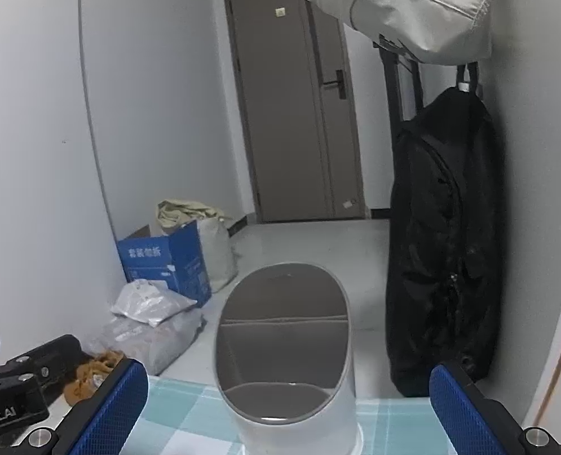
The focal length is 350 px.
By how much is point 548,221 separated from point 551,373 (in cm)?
14.8

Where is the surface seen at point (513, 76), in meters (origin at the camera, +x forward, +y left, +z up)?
(0.294, -0.251, 0.175)

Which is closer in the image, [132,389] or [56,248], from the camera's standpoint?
[132,389]

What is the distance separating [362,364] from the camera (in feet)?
3.27

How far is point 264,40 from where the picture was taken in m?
2.33

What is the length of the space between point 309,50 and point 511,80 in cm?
225.2

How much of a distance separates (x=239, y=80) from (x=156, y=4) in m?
0.95

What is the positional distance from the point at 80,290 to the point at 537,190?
1396mm

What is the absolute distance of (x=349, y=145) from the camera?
2.40m

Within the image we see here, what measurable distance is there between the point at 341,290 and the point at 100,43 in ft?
5.29

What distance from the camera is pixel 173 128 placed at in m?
1.87

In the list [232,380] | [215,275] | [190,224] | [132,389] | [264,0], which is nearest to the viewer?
[132,389]

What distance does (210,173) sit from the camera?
2.27m

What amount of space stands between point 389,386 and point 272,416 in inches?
31.01

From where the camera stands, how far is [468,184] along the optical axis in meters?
0.35

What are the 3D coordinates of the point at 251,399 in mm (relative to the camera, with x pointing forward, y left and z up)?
(236, 23, -128)

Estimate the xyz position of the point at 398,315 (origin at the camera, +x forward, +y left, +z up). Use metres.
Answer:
(0.461, -0.168, -0.123)

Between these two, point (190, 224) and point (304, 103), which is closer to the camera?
point (190, 224)

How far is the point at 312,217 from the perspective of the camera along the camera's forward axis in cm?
265.8

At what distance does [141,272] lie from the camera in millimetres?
1387

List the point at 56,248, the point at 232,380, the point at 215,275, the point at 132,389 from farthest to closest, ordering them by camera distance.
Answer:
the point at 215,275 > the point at 56,248 > the point at 232,380 > the point at 132,389

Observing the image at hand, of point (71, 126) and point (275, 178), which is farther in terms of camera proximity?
point (275, 178)

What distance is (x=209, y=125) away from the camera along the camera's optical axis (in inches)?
89.41
